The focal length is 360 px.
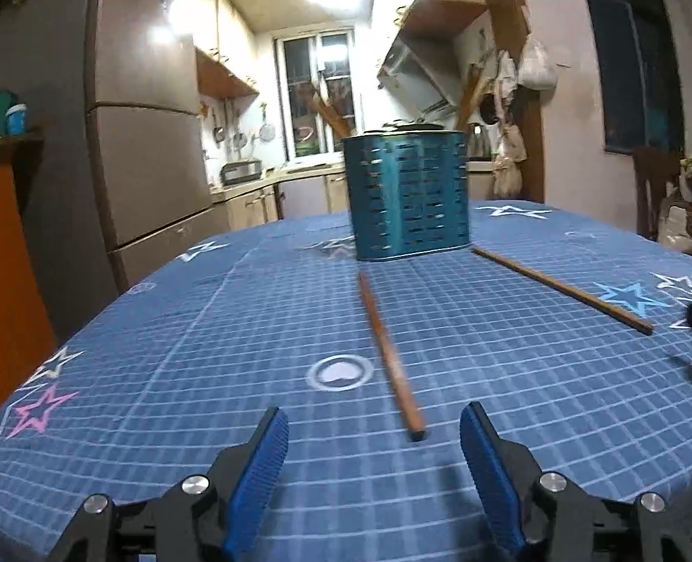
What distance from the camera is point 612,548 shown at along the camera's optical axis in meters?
0.047

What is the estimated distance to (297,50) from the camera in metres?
3.081

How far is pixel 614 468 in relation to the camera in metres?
0.096

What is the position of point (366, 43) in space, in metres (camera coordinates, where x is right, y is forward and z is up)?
(0.146, 3.031, 2.383)

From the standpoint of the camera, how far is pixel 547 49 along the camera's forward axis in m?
1.118

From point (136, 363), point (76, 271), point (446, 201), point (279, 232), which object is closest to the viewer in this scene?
point (136, 363)

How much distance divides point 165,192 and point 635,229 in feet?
6.586

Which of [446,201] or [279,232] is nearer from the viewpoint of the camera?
[446,201]

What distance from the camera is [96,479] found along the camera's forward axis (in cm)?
12.8

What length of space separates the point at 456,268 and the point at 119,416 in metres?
0.316

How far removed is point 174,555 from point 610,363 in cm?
21.5

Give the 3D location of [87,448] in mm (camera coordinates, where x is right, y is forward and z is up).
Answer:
(-152, 151, -89)

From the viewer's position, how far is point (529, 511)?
0.059 meters

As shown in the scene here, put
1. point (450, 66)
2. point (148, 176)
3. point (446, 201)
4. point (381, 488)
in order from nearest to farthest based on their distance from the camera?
point (381, 488) → point (446, 201) → point (148, 176) → point (450, 66)

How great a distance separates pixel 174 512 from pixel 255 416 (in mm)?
113

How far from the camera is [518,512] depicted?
0.193ft

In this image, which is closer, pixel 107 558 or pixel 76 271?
pixel 107 558

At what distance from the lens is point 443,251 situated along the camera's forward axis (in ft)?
1.333

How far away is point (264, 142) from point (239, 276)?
3.214 metres

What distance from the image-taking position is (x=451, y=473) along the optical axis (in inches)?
4.65

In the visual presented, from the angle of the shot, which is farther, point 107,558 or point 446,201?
point 446,201

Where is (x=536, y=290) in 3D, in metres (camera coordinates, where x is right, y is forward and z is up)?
(0.156, 0.270, -0.004)

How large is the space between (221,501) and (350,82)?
3791 millimetres
